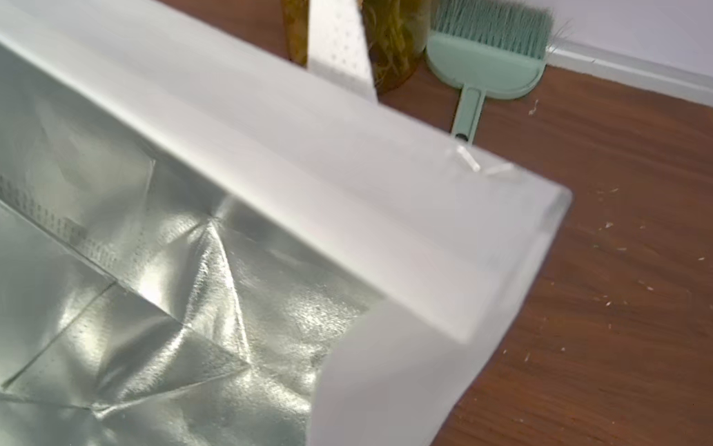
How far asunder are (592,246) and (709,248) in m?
0.103

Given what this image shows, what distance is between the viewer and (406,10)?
1.380 ft

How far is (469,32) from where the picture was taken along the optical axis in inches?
20.18

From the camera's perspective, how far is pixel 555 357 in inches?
15.16

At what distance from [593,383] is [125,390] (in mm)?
339

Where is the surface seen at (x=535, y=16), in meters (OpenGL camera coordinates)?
(0.180, 0.197, -0.517)

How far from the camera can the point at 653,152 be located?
49.4cm

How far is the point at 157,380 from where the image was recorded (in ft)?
0.820

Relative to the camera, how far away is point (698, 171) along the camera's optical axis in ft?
1.601

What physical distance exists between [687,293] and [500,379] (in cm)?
18.3

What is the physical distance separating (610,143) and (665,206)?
0.241 ft

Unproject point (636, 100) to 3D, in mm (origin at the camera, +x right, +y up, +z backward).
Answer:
(283, 116, -524)

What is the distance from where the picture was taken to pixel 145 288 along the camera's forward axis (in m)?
0.259

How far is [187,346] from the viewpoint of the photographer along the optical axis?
25.6cm

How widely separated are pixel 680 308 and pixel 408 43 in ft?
1.039

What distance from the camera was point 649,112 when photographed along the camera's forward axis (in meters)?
0.517

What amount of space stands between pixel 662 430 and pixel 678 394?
3.1cm

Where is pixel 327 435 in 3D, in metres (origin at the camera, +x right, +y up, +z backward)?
(-0.005, -0.032, -0.072)
